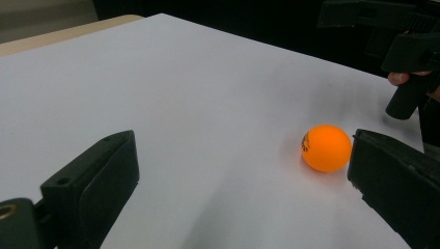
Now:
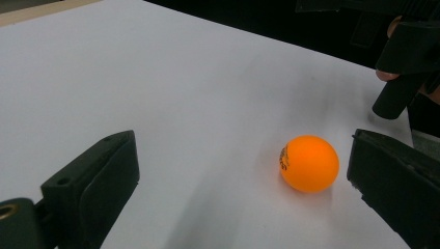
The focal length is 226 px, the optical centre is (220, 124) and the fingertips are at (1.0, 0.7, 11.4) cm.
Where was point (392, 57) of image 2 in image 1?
[394, 60]
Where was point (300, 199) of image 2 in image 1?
[318, 178]
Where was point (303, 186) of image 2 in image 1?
[321, 166]
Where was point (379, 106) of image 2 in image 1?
[391, 108]
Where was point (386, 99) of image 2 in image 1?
[397, 100]
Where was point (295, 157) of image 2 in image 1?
[315, 141]
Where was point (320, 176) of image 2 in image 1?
[336, 158]
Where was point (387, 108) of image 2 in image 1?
[399, 109]
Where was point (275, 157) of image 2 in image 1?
[297, 145]
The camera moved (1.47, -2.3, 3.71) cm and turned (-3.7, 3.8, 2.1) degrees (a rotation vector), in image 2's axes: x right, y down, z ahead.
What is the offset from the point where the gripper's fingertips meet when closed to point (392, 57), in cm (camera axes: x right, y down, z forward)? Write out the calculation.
Same point in image 1: (394, 60)
Lens distortion: small
Corrected for the turn = (394, 60) rotated by (3.7, -3.8, -2.1) degrees = (372, 41)
Disparity in x = 372 − 392 = -20 px
Pixels from centre = 372 − 220 = 152 px
Depth = (focal length × move right − pixels from centre × move ahead) / disparity = (226 × 1.47 − 152 × 3.71) / (-20) = (332.22 − 563.92) / (-20) = -231.7 / (-20) = 11.6 cm
Right of the camera ≈ 9.0 cm
Down from the camera ≈ -3.5 cm
Offset = (right, down, depth) − fingertips = (9.0, -3.5, 11.6) − (1.0, 0.7, 11.4) = (8.0, -4.2, 0.2) cm
Between the fingers? no
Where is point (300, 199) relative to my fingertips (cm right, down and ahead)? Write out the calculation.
Same point in image 1: (318, 178)
Lens distortion: small
Corrected for the turn = (318, 178) rotated by (3.7, -3.8, -2.1) degrees = (301, 158)
Disparity in y = 158 − 199 = -41 px
Pixels from centre = 158 − 124 = 34 px
Depth = (focal length × move down − pixels from centre × move ahead) / disparity = (226 × (-2.3) − 34 × 3.71) / (-41) = (-519.8 − 126.14) / (-41) = -645.94 / (-41) = 15.8 cm
Right of the camera = (x − centre x) × depth / focal length = (300 − 220) × 15.8 / 226 = 5.6 cm
Down from the camera = (y − centre y) × depth / focal length = (199 − 124) × 15.8 / 226 = 5.2 cm
Offset = (right, down, depth) − fingertips = (5.6, 5.2, 15.8) − (1.0, 0.7, 11.4) = (4.6, 4.5, 4.4) cm
Between the fingers? no
